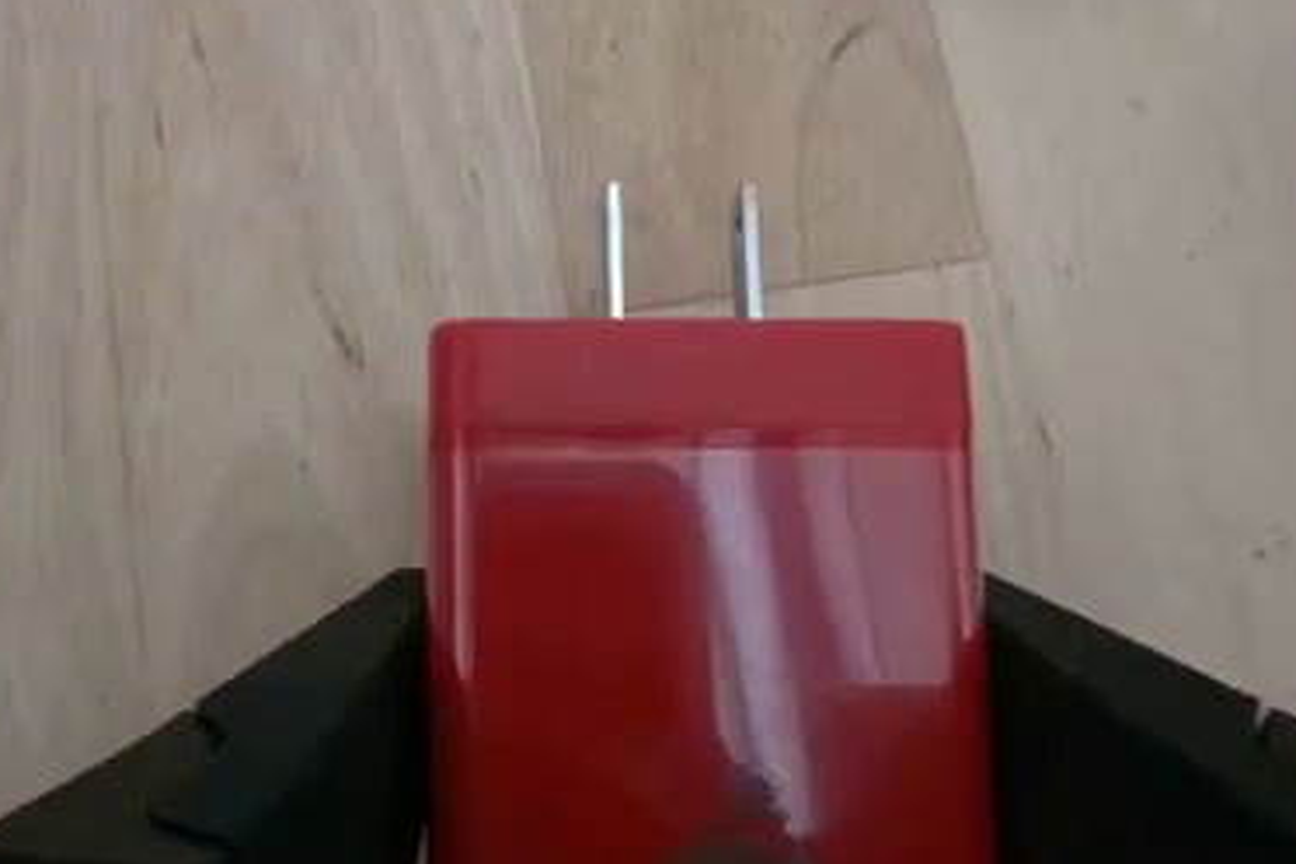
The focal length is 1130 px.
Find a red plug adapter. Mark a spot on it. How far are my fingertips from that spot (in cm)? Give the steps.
Where the fingertips would meet: at (684, 607), depth ≈ 10.9 cm
Red plug adapter: at (712, 820), depth ≈ 8.0 cm
Ahead = object depth - fingertip depth = 8.0 - 10.9 = -2.9 cm
Right of the fingertips ≈ -0.1 cm
Down from the fingertips ≈ 1.0 cm
Straight-line distance = sqrt(ahead^2 + right^2 + down^2) = sqrt((-2.9)^2 + (-0.1)^2 + 1.0^2) = 3.1 cm
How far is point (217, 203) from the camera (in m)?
0.11
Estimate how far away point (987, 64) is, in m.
0.13
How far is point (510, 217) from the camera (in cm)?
11.6
